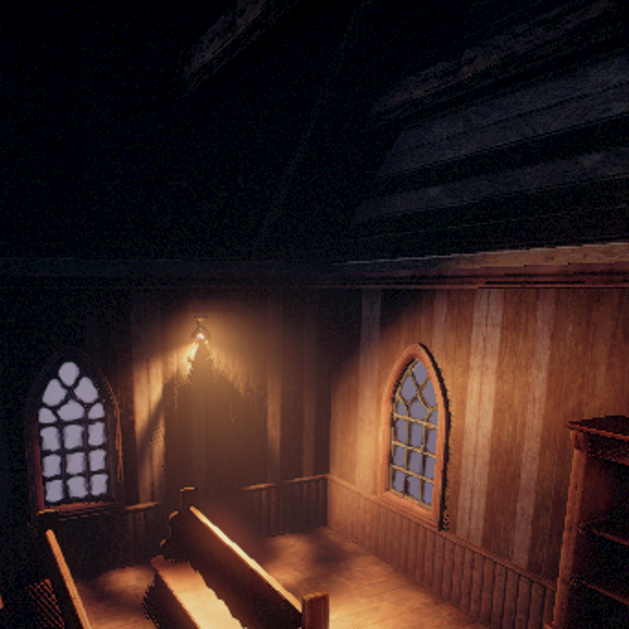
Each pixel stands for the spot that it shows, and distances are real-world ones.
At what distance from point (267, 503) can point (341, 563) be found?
145 centimetres

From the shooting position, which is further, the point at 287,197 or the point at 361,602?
the point at 287,197

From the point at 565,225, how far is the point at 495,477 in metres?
2.63

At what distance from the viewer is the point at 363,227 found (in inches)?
338

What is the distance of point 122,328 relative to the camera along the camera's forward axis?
7392 mm

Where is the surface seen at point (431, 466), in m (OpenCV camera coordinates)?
(2.69, 3.57, 13.69)

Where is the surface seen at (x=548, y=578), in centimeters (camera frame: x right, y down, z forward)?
(236, 267, 587)

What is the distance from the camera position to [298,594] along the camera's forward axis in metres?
6.92

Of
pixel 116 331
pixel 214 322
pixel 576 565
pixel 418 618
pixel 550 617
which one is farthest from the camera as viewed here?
pixel 214 322

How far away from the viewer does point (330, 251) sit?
9124 millimetres

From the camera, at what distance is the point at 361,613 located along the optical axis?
6.57 m

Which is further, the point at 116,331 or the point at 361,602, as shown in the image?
the point at 116,331

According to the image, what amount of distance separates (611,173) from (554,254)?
758mm

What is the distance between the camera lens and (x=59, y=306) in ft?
22.9

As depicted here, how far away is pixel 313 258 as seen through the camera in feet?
29.5

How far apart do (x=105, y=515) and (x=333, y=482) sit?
11.6 ft

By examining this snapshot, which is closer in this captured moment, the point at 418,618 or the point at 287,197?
the point at 418,618

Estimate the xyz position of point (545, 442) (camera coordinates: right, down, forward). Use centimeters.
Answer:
(226, 130, 600)

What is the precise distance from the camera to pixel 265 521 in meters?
8.58

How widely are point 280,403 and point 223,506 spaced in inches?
68.6

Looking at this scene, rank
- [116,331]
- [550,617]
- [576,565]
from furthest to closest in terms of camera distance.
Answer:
1. [116,331]
2. [550,617]
3. [576,565]

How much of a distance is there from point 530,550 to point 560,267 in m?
2.85

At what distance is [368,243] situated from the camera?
848 cm
